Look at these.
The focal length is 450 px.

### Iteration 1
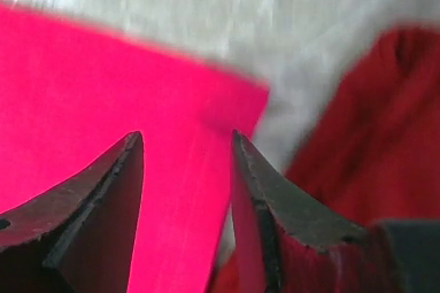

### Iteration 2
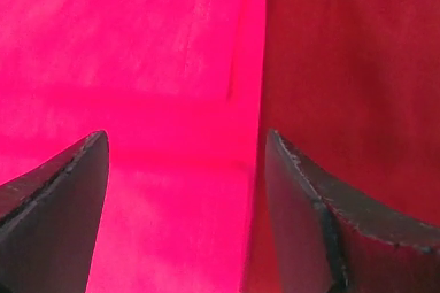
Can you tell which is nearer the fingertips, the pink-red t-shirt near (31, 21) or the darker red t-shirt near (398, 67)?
The pink-red t-shirt
